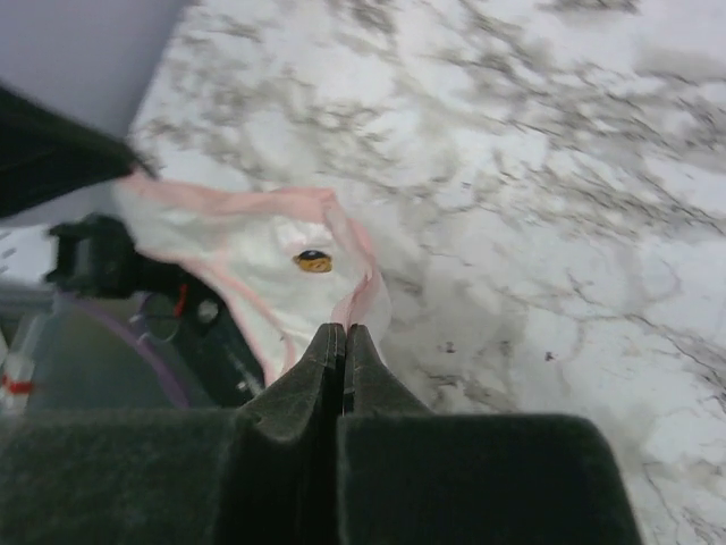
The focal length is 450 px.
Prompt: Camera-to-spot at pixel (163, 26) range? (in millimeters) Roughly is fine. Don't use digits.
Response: six hundred fifty-three millimetres

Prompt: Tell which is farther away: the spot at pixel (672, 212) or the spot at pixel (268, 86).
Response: the spot at pixel (268, 86)

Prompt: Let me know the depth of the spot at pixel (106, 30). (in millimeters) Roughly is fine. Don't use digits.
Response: six hundred twelve millimetres

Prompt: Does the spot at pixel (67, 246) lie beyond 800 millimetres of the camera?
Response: no

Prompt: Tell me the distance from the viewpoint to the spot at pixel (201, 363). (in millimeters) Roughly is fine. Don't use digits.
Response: five hundred forty-three millimetres

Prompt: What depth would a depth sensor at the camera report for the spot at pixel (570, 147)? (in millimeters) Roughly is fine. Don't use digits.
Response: three hundred thirty-three millimetres

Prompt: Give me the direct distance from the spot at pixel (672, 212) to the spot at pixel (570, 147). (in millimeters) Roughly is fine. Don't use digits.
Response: eighty-four millimetres

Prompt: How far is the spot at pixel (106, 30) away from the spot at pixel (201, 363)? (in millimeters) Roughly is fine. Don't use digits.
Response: four hundred eighty-three millimetres

